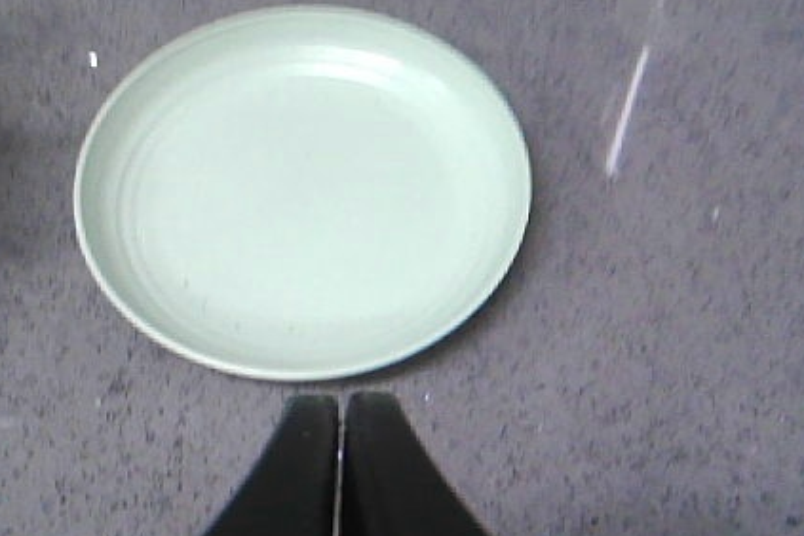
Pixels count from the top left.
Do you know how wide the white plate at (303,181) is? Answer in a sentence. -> To fit around the white plate at (303,181), the fingers should spread 193 mm.
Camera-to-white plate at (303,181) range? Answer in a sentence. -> Along the camera's viewing axis, the white plate at (303,181) is 426 mm out.
